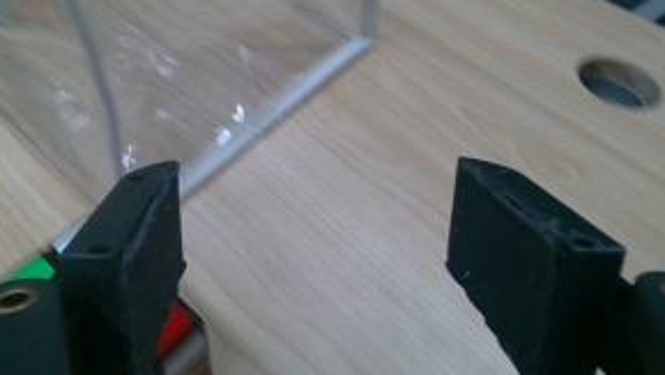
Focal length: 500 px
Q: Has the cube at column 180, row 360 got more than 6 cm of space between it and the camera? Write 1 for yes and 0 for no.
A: 1
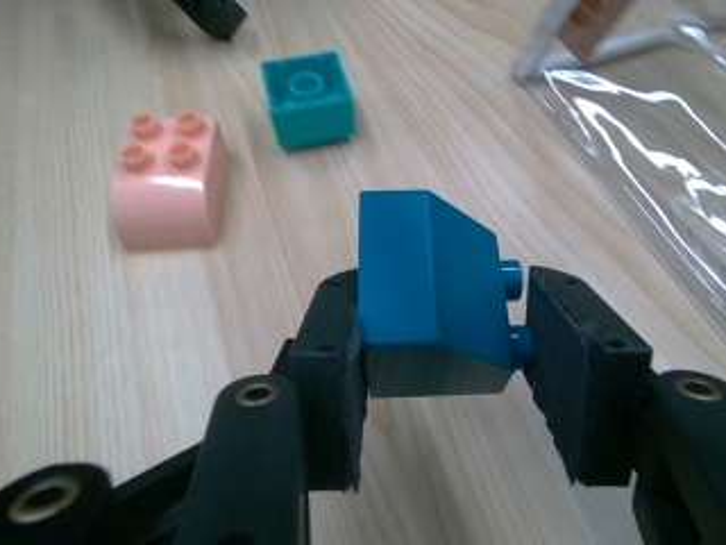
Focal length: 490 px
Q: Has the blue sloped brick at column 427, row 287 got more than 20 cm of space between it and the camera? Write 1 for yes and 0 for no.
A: 0
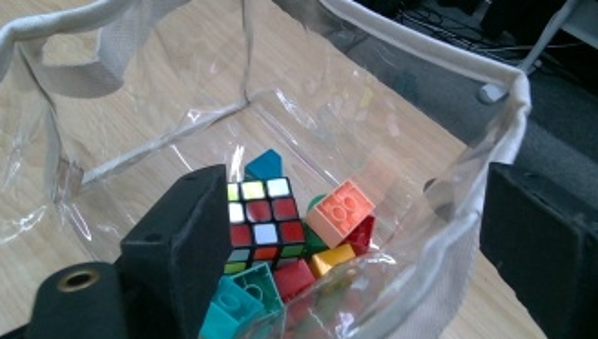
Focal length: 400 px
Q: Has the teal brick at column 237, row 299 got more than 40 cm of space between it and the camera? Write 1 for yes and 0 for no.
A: 0
